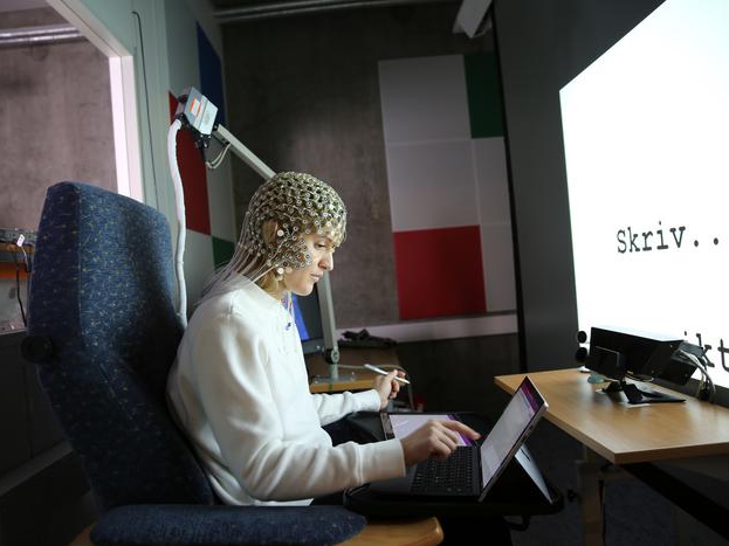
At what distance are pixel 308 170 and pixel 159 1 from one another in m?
1.60

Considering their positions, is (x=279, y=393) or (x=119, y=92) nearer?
(x=279, y=393)

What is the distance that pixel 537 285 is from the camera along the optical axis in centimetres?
283

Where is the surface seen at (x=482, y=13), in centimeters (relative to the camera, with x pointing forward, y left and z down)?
(333, -77, -170)

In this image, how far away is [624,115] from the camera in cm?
185

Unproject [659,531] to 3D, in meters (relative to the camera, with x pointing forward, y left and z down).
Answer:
(2.14, -1.22, 1.08)

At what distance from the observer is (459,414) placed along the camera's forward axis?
150 cm

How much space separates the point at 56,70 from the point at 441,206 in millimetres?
2600

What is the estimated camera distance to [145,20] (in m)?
2.19

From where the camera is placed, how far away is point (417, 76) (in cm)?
388

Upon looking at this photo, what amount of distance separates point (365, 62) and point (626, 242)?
2.70 metres

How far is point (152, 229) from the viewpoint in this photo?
1.08 meters

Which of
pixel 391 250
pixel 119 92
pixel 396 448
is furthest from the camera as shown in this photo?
pixel 391 250

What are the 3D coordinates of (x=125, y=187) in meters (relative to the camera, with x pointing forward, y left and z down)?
(2.06, 0.99, -0.35)

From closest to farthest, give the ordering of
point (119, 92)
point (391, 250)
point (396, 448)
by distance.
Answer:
point (396, 448), point (119, 92), point (391, 250)

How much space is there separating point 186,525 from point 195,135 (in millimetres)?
1036

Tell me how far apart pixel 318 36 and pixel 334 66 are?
255mm

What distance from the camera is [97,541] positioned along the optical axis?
0.76 m

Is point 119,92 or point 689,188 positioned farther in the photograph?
point 119,92

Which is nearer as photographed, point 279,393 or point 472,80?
point 279,393

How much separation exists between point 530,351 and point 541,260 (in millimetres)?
615

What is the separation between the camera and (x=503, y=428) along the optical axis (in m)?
1.10

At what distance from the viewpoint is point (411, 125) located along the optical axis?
3877 millimetres
